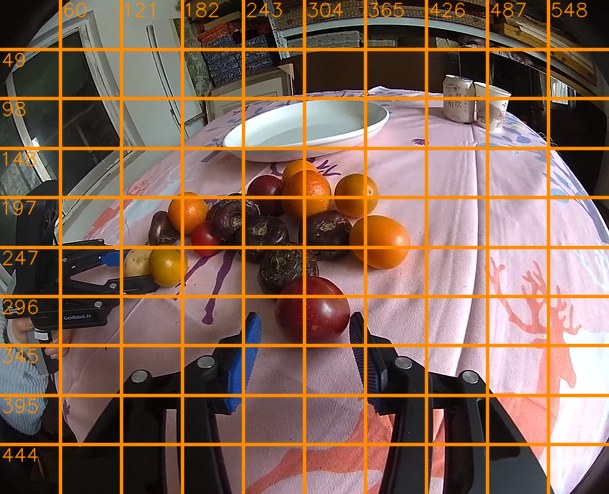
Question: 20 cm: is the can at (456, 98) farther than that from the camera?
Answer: yes

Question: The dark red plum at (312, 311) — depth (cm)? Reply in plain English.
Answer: Looks like 10.9 cm.

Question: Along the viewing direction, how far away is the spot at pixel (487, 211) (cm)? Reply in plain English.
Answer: Looks like 16.4 cm.

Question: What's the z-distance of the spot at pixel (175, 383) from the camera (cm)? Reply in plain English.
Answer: Estimated at 6.4 cm.

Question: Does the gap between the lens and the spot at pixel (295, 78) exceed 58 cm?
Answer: yes

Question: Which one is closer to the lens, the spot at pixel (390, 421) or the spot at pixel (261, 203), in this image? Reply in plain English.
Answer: Going with the spot at pixel (390, 421).

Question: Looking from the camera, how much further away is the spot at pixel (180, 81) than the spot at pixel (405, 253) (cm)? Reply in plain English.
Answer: Approximately 88.4 cm.

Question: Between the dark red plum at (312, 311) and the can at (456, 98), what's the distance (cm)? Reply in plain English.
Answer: Best guess: 44.1 cm.

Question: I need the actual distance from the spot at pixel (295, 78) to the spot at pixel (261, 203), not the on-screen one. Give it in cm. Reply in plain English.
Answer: Looks like 123.1 cm.

